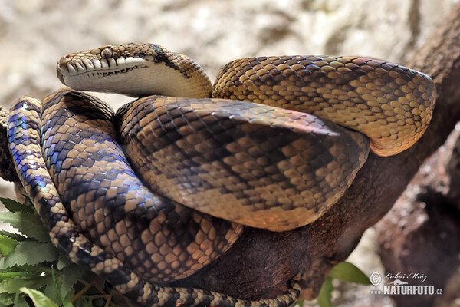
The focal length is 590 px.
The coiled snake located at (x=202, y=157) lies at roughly 32.9cm from the camera.
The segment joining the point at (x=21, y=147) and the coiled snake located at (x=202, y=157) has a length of 11.6cm.
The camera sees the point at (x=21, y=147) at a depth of 35.9cm.
